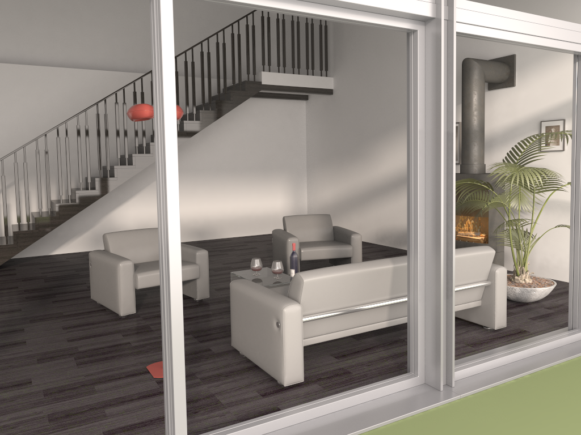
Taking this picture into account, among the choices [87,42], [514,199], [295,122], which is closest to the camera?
[514,199]

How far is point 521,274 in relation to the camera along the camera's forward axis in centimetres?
494

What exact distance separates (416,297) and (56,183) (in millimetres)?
6817

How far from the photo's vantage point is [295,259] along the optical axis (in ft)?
16.0

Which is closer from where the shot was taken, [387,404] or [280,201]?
[387,404]

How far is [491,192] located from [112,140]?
6029 millimetres

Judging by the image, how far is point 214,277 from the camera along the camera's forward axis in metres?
6.27

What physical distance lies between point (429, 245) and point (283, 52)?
661 cm

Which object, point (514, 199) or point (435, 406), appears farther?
point (514, 199)

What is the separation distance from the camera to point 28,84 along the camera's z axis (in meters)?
7.82

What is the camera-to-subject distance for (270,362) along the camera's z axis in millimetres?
3204

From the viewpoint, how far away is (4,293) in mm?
5657

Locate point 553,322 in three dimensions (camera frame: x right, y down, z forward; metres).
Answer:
(2.25, 1.06, 4.29)

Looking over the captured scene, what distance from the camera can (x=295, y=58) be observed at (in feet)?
34.7

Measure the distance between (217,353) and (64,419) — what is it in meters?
1.18

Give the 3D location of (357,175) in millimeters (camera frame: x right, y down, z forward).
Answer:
(1196, -396, 8943)

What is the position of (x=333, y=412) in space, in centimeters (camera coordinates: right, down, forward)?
(24, 119, 277)

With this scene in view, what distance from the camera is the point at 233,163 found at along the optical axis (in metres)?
9.60

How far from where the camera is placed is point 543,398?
9.63ft

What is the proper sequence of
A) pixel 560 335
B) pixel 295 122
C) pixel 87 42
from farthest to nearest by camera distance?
pixel 295 122
pixel 87 42
pixel 560 335

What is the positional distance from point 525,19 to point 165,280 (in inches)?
110

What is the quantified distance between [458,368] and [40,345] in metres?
3.13
